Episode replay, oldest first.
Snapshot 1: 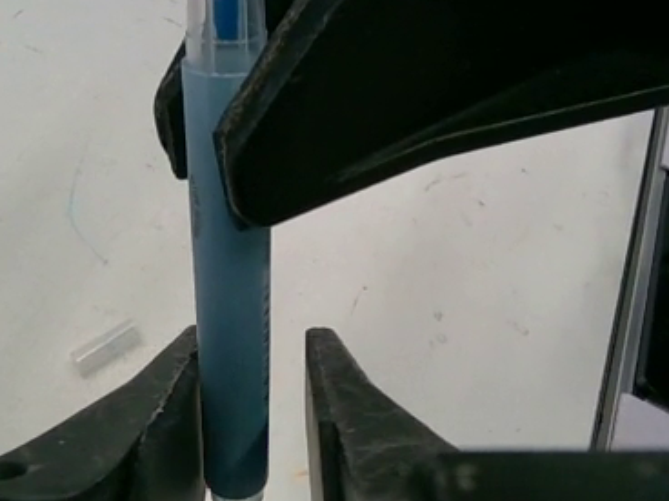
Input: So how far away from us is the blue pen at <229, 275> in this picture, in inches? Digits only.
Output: 3.9
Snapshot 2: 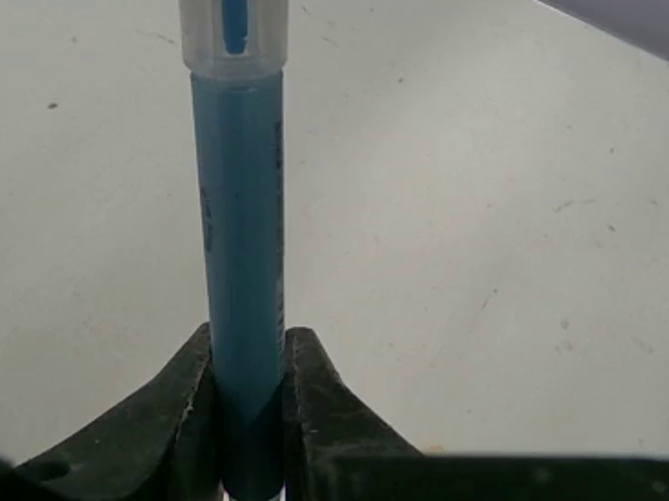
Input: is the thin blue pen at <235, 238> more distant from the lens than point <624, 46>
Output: No.
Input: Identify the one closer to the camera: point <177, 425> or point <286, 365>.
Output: point <177, 425>
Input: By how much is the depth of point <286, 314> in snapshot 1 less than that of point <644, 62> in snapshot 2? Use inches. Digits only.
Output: 9.3
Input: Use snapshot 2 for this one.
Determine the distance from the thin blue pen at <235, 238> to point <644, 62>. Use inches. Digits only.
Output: 25.7
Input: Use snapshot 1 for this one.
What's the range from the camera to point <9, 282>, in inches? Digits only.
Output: 15.3
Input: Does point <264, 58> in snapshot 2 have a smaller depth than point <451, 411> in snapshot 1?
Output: Yes.
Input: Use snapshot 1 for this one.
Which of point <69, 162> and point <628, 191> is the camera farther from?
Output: point <628, 191>
